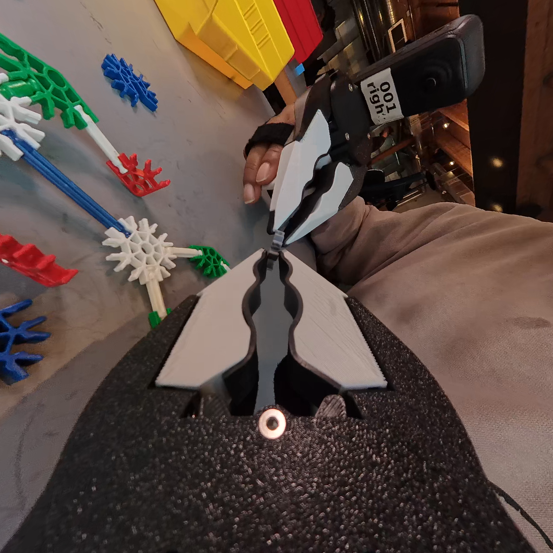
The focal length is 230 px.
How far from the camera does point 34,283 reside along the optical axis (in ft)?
0.30

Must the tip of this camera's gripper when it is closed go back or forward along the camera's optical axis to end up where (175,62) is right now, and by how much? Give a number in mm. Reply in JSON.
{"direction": "forward", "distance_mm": 101}

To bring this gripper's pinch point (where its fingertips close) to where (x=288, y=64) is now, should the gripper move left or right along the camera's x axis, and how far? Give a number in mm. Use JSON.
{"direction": "right", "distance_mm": 35}

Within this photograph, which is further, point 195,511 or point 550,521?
point 550,521

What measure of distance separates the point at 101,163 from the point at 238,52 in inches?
11.59

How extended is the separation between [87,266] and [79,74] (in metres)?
0.13

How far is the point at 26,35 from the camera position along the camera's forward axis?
0.13 metres

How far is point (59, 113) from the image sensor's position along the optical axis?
0.12 m

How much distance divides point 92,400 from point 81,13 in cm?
26.1

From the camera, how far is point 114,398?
60 millimetres

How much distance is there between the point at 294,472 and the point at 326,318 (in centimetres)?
4.9

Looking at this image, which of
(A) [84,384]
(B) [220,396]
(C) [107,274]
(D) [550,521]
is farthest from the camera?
(D) [550,521]

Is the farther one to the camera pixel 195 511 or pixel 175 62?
pixel 175 62

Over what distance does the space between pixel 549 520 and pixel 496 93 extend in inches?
188.16

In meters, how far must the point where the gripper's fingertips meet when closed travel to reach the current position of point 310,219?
0.04

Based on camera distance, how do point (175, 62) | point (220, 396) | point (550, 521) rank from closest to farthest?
point (220, 396) → point (550, 521) → point (175, 62)

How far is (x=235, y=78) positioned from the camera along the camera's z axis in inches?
15.22

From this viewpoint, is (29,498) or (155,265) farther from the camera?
(155,265)

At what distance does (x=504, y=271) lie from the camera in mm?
262

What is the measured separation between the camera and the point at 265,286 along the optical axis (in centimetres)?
24.1

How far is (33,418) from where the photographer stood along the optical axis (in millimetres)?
80

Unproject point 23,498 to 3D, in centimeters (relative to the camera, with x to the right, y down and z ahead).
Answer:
(-7.9, 6.9, 7.2)

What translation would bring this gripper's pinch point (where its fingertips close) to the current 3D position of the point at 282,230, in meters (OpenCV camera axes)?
(0.004, -0.018, 0.009)

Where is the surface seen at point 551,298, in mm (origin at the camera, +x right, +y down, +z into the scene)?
(266, 21, 224)

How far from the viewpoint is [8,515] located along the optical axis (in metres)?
0.07

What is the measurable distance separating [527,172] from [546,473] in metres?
5.32

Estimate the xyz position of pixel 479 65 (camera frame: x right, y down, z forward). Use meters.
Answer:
(0.130, -0.135, 0.148)
